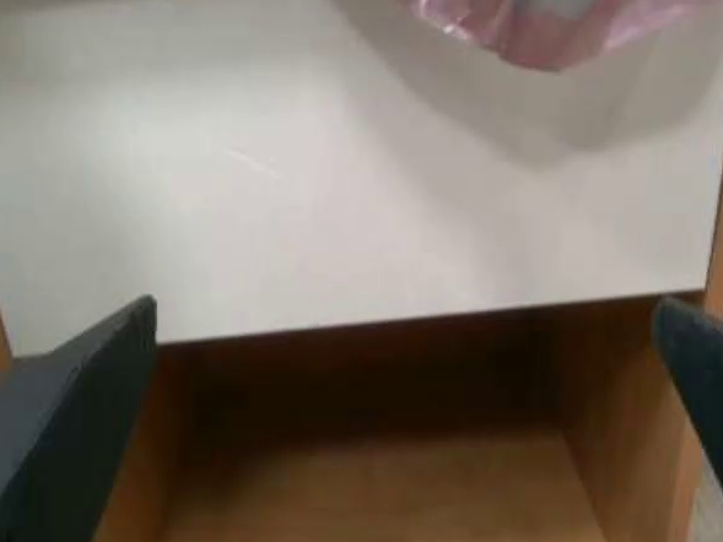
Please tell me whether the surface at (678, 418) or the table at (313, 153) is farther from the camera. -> the surface at (678, 418)
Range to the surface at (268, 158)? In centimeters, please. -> roughly 27.5 centimetres
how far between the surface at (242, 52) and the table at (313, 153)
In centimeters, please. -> roughly 4.5 centimetres
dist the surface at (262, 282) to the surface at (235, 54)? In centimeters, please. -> roughly 8.2 centimetres
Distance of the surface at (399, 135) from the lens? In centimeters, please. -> roughly 27.3 centimetres
